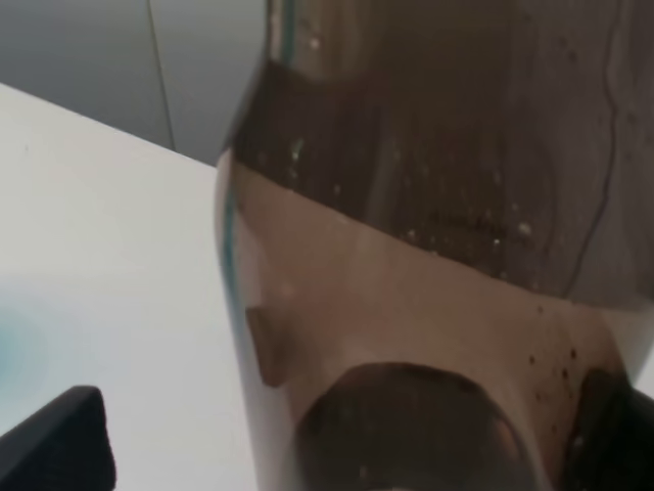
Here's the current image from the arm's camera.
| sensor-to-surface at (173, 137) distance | 648 millimetres. |
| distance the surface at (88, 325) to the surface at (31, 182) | 132 millimetres. |
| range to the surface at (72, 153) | 414 millimetres. |
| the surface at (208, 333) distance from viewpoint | 306 millimetres. |
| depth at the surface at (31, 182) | 392 millimetres. |
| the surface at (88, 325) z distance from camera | 309 millimetres. |
